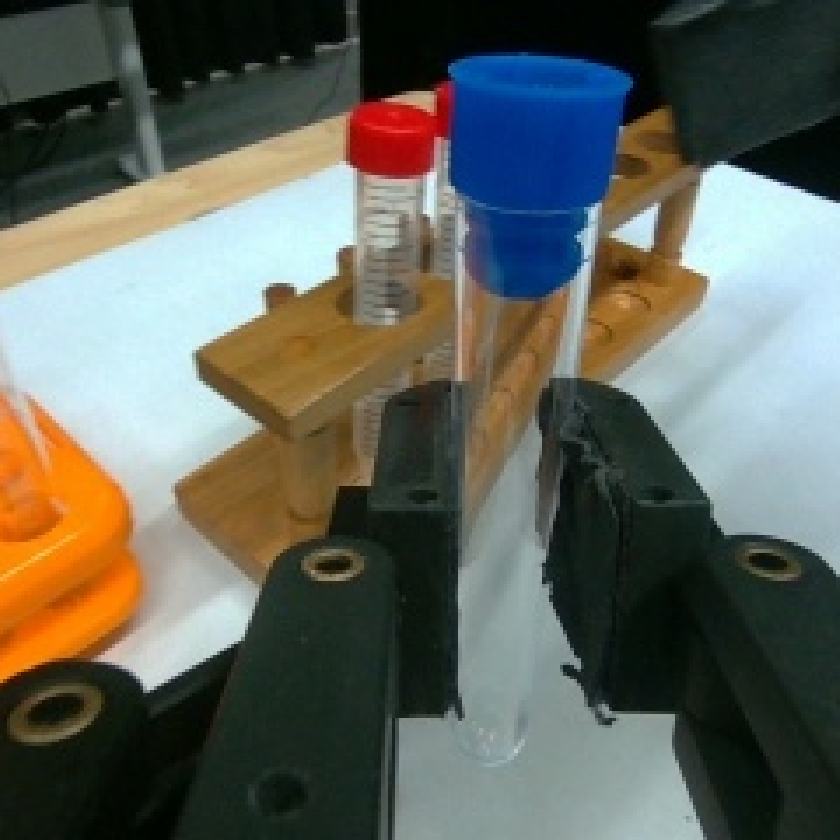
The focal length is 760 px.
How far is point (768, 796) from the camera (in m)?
0.065
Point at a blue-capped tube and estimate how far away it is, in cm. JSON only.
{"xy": [533, 134], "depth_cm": 5.5}
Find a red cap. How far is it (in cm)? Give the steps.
Location: (390, 134)
Opposite edges: (348, 140), (432, 140)
Span in the image = 432 - 348 = 84 px
Actual span ≈ 1.9 cm
Depth = focal length · actual span / span in the image = 760 · 1.9 / 84 = 17.2 cm
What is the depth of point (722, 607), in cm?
6.8
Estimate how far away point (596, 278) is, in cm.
34.6
